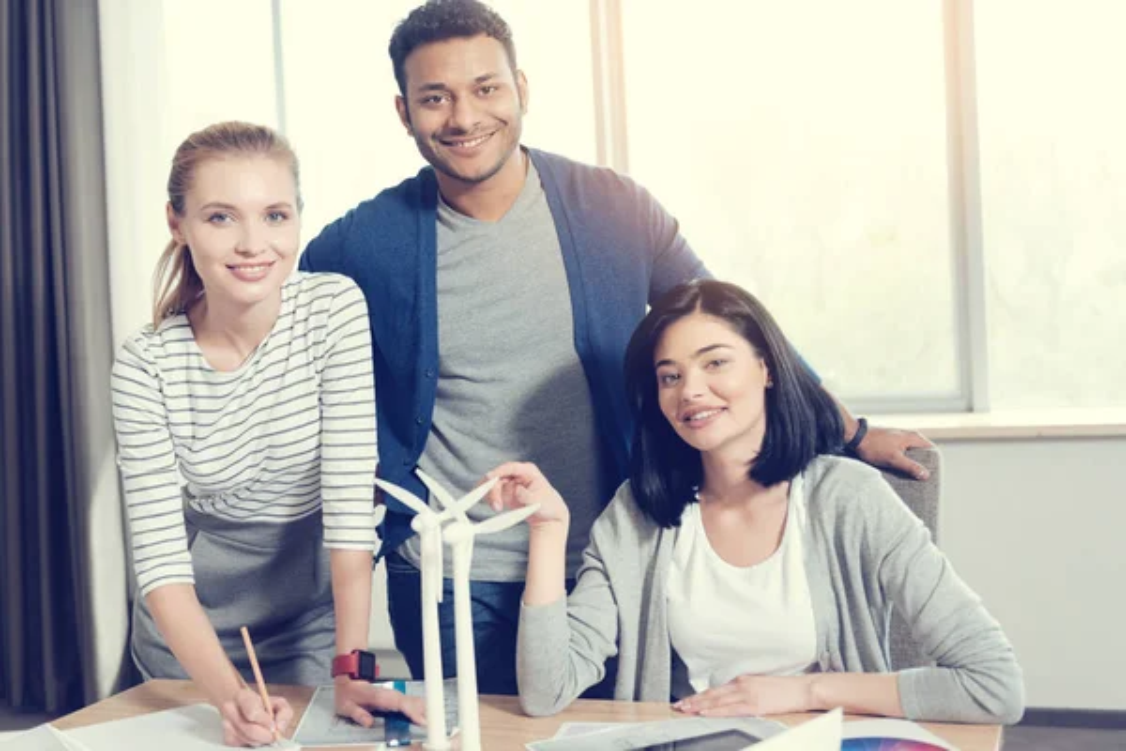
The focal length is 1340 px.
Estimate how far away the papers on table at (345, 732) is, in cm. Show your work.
Edges: (300, 717), (457, 709)
Physical size ≈ 18.7 cm
Size in pixels = √((457 − 300)² + (717 − 709)²) = 157 px
Depth = focal length × physical size / size in pixels = 1340 × 18.7 / 157 = 159.6 cm
